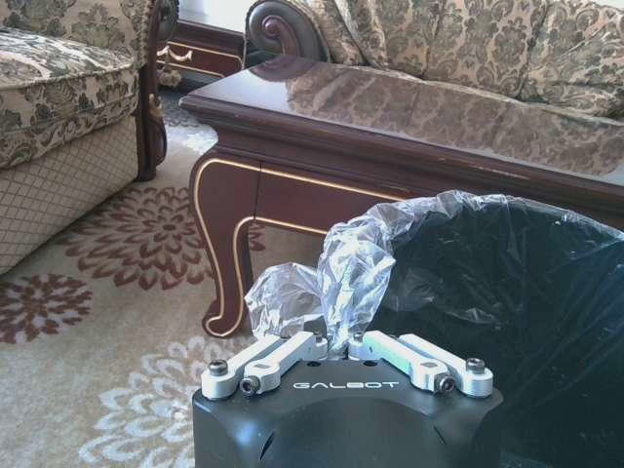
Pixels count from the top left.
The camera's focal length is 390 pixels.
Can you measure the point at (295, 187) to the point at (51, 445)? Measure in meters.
I'd say 0.552 meters.
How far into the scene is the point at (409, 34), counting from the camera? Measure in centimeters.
I'd estimate 188.1 centimeters.
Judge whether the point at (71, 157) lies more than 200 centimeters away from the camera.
No
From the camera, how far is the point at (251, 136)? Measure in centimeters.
It's about 56.4 centimeters away.
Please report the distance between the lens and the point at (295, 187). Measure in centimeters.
Its depth is about 61.4 centimeters.
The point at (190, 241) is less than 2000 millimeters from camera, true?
Yes
